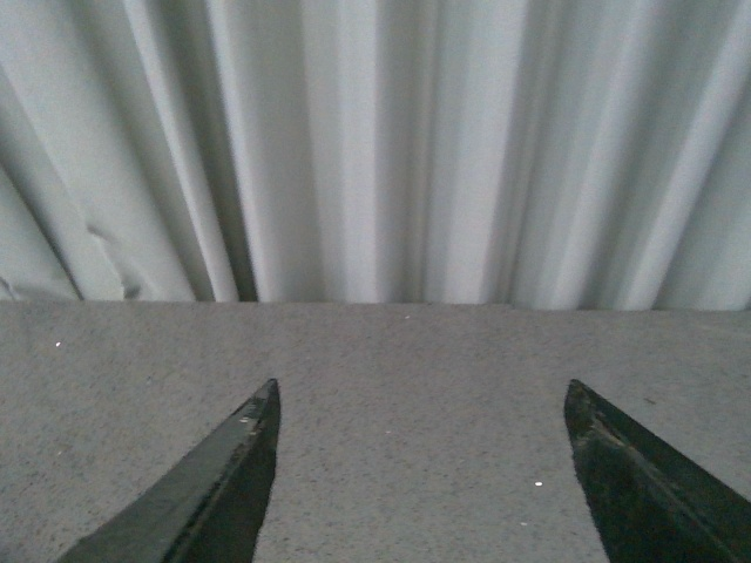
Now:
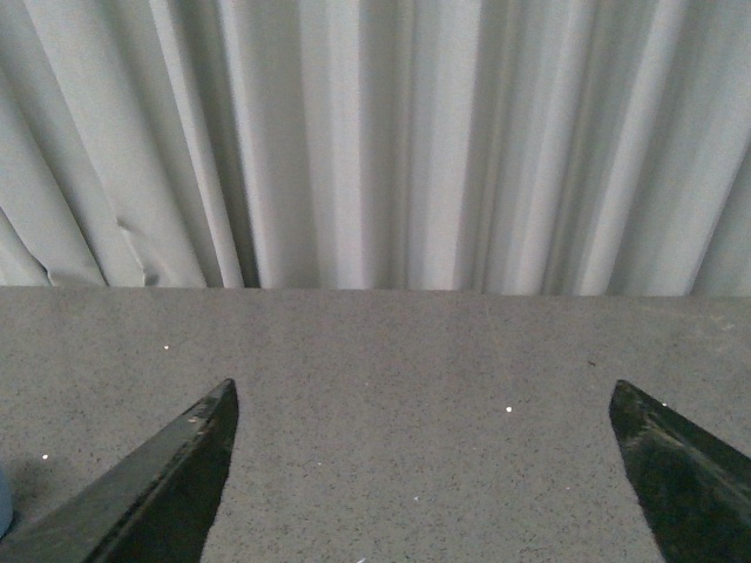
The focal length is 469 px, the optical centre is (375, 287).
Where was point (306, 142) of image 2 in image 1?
[310, 133]
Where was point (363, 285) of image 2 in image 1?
[376, 298]
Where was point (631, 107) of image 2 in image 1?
[707, 92]
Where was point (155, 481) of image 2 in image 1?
on the gripper
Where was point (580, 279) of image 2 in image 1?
[626, 292]
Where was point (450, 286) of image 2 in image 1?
[476, 299]
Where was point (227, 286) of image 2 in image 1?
[219, 300]
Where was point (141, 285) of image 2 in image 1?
[120, 299]
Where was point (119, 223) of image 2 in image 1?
[89, 229]
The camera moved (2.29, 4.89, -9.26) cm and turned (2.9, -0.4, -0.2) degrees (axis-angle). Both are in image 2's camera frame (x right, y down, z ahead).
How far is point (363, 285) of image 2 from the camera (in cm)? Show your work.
In image 1: (376, 298)
Lens distortion: small
Corrected for the turn = (376, 298) rotated by (-2.9, 0.4, 0.2) degrees = (379, 322)
Shift in y = 322 − 285 = 37 px
Pixels from centre = 322 − 287 = 35 px
Depth = (focal length × move down − pixels from centre × move ahead) / shift = (469 × 4.89 − 35 × (-9.26)) / 37 = (2293.41 − (-324.1)) / 37 = 2617.51 / 37 = 70.7 cm
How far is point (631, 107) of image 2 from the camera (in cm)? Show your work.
In image 1: (707, 92)
Lens distortion: small
Corrected for the turn = (707, 92) rotated by (-2.9, 0.4, 0.2) degrees = (706, 120)
Shift in x = 706 − 631 = 75 px
Pixels from centre = 706 − 375 = 331 px
Depth = (focal length × move right − pixels from centre × move ahead) / shift = (469 × 2.29 − 331 × (-9.26)) / 75 = (1074.01 − (-3065.06)) / 75 = 4139.07 / 75 = 55.2 cm
